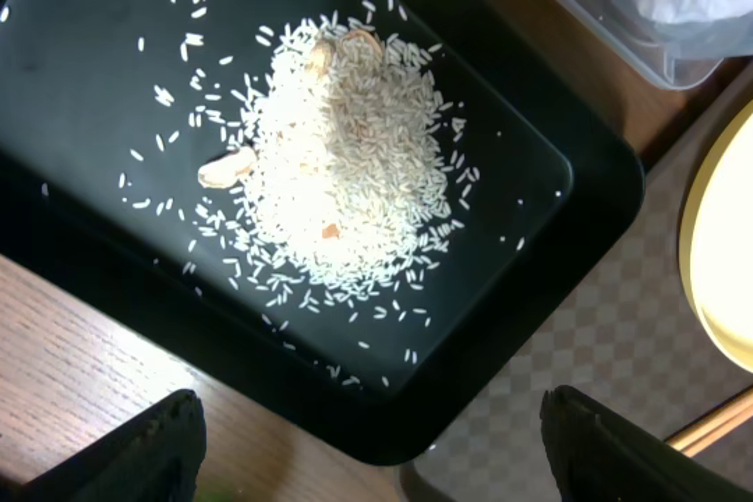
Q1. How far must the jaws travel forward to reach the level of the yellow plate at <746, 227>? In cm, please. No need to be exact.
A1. 16 cm

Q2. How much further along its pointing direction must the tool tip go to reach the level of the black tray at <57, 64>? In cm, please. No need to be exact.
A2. 13 cm

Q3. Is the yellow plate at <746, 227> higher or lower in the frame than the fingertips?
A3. higher

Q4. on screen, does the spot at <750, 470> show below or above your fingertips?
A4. below

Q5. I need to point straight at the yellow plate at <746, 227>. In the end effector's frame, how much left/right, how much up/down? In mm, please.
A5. 206 mm to the right; 24 mm down

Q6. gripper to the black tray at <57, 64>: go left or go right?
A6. left

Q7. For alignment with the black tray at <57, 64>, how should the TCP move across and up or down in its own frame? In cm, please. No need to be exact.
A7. 13 cm to the left; 6 cm up

